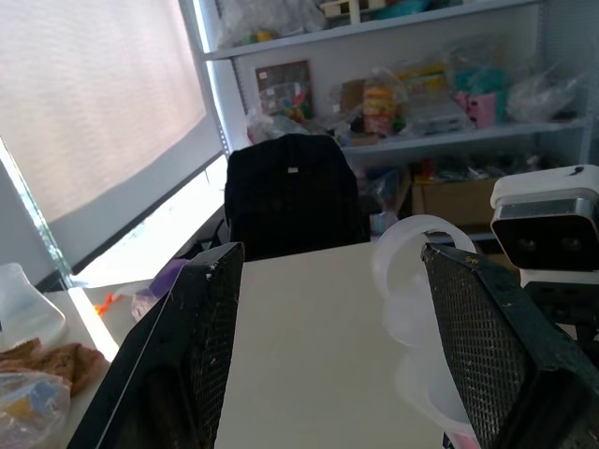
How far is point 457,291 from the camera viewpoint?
83 mm

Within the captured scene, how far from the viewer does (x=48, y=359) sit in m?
0.51

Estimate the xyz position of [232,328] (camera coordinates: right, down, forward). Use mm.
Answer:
(-15, 23, 84)

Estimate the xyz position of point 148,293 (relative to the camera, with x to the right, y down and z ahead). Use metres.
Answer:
(-0.233, 0.104, 0.568)

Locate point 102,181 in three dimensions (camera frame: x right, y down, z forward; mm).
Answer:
(-628, -142, 1170)

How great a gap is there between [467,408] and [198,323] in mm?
61

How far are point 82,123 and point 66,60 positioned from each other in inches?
6.94

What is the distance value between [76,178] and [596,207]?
1210 millimetres

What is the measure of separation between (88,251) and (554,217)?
120.3cm

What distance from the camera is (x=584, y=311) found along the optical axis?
17.4 centimetres

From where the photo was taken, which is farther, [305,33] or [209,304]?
[305,33]

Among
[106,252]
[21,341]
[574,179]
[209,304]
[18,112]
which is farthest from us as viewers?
[106,252]

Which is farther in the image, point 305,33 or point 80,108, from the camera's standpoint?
point 305,33

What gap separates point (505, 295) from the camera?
0.07 m

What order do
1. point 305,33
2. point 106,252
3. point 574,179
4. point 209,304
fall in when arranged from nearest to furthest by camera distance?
point 209,304 < point 574,179 < point 106,252 < point 305,33

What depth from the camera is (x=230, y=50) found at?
1505 mm

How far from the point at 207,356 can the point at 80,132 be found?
123.9cm

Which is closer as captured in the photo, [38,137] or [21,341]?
[21,341]

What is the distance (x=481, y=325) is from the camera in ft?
0.24

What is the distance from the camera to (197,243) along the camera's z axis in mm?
1208

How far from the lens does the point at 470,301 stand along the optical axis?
0.08m

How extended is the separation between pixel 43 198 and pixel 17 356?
0.59 meters

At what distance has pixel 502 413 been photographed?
0.07m
